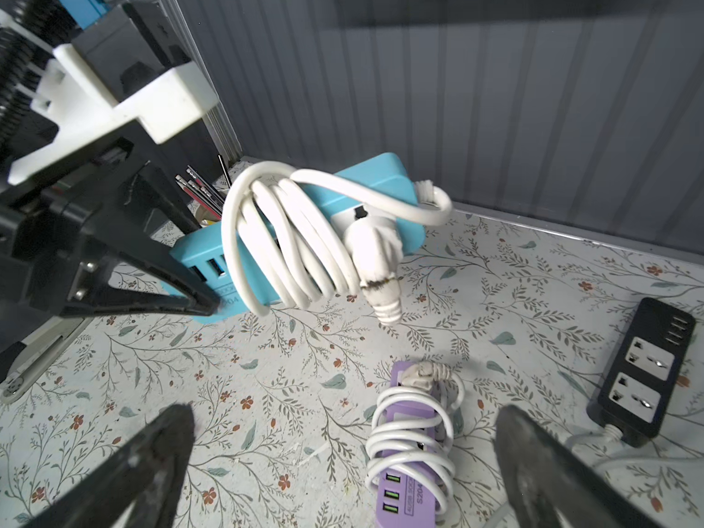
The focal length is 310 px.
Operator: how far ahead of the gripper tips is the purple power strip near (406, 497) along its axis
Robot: roughly 8.6 centimeters
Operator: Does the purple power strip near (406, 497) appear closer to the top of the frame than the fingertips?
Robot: no
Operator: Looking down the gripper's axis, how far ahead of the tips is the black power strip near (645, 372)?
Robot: roughly 17.5 centimeters
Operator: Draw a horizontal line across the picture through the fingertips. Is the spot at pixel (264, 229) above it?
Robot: yes
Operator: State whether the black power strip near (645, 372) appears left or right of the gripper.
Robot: right
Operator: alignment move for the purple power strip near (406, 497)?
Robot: right: 5.0 centimeters / down: 21.0 centimeters
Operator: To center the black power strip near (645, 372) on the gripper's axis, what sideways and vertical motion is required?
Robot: right: 31.0 centimeters / down: 16.7 centimeters
